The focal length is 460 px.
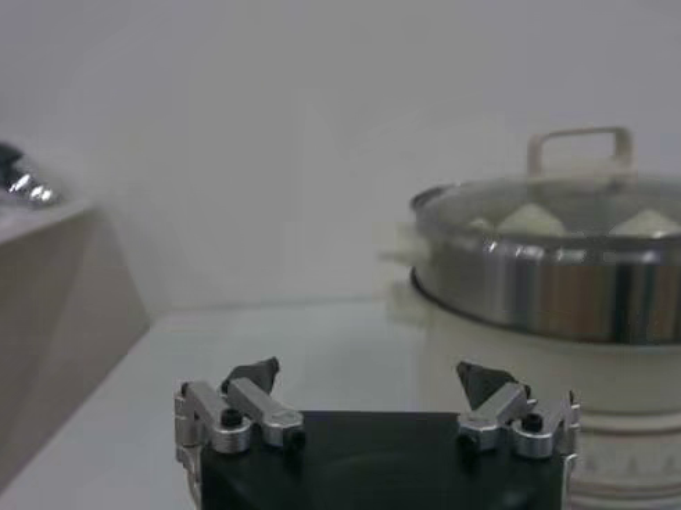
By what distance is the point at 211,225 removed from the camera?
751 mm

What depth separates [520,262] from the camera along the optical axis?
11.76 inches

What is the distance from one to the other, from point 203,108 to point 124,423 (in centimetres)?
45.4

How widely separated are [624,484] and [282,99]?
624 mm

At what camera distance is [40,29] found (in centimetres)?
67.3

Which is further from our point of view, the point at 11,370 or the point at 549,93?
the point at 11,370

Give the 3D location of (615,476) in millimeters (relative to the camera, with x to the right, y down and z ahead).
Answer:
(192, 154, 311)

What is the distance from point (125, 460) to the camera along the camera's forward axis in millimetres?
458

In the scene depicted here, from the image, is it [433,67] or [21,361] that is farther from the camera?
[21,361]

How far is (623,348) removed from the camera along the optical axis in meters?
0.28

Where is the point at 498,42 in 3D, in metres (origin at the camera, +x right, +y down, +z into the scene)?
(0.235, -0.316, 0.669)

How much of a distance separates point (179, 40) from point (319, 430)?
677 millimetres

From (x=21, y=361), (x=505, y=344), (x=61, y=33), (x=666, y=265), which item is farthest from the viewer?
(x=21, y=361)

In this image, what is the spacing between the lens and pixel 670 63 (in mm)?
661

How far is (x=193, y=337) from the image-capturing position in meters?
0.70

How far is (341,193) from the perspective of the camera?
73.4 centimetres

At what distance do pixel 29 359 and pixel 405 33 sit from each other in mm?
847

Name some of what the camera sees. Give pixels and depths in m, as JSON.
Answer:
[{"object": "steamer", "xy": [599, 291], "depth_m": 0.277}]
